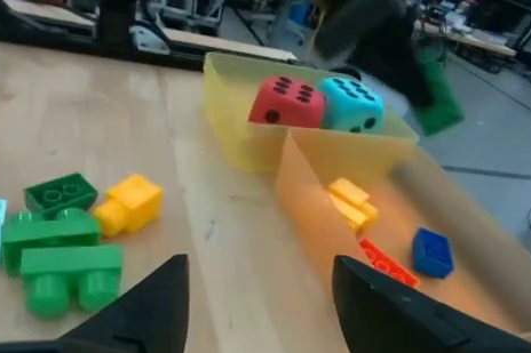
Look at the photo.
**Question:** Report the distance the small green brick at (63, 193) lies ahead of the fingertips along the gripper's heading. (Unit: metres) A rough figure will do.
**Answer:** 0.19 metres

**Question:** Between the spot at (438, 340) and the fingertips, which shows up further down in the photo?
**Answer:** The spot at (438, 340)

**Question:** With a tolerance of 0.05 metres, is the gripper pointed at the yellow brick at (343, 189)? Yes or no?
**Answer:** No

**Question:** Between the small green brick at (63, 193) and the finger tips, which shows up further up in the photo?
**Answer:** The small green brick at (63, 193)

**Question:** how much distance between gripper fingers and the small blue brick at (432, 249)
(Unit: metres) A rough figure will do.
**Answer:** 0.33 metres

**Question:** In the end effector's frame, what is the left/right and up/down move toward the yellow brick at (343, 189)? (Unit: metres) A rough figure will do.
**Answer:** Right by 0.11 metres, down by 0.06 metres

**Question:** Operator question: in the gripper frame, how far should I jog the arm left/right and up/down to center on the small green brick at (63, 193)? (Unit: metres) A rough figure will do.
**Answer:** Left by 0.15 metres, down by 0.04 metres

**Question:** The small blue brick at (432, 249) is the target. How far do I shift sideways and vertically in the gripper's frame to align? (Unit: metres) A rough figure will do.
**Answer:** Right by 0.20 metres, down by 0.12 metres

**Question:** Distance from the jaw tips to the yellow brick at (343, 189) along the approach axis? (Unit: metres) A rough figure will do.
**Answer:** 0.28 metres

